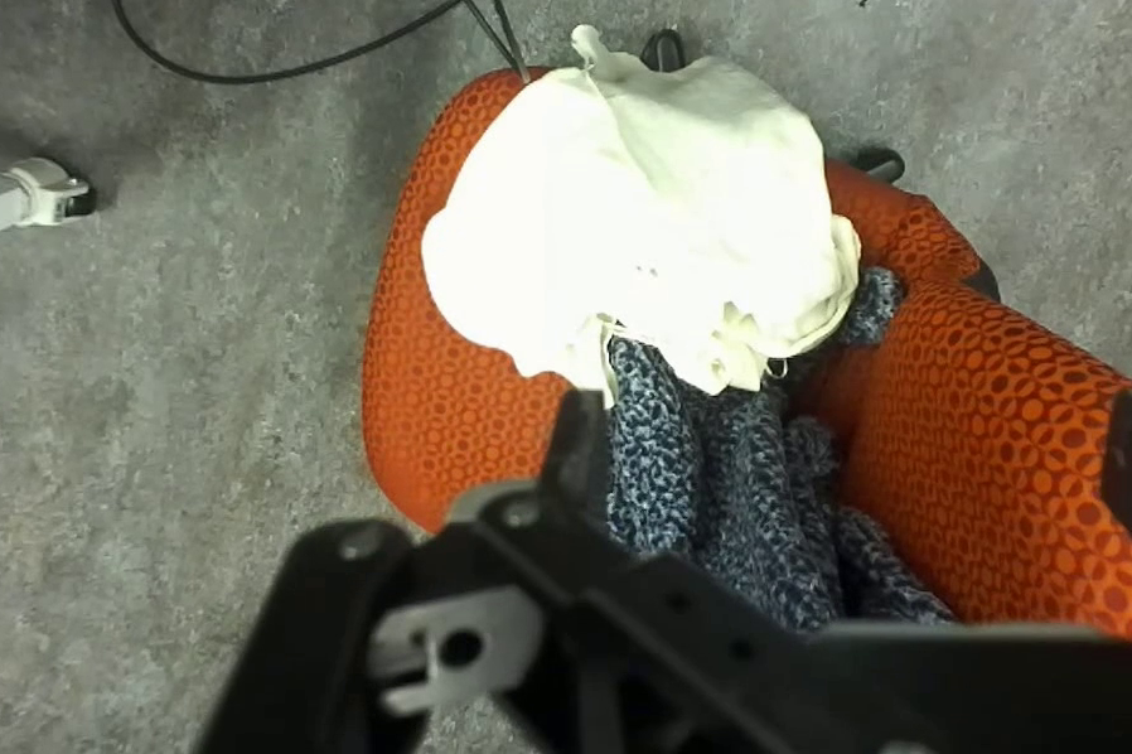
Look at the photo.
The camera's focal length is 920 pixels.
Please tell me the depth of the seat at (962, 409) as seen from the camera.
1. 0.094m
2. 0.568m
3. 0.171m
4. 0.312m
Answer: 2.
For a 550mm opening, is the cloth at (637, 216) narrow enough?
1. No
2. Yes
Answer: 2.
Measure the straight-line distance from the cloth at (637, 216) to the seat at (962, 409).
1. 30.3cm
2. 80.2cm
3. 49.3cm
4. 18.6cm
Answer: 1.
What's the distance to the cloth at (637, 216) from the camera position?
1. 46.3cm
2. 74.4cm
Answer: 2.
